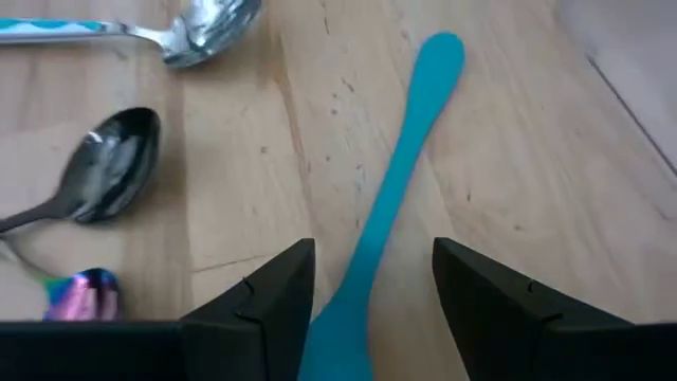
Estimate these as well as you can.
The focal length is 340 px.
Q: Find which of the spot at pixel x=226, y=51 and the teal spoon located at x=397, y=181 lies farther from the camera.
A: The spot at pixel x=226, y=51
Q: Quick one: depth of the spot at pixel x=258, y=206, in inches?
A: 5.0 in
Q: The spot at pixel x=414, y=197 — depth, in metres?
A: 0.123 m
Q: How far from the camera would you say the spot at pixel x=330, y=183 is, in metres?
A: 0.128 m
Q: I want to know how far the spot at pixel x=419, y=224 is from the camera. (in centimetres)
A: 12.0 cm
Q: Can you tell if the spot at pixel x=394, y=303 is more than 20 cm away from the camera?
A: No
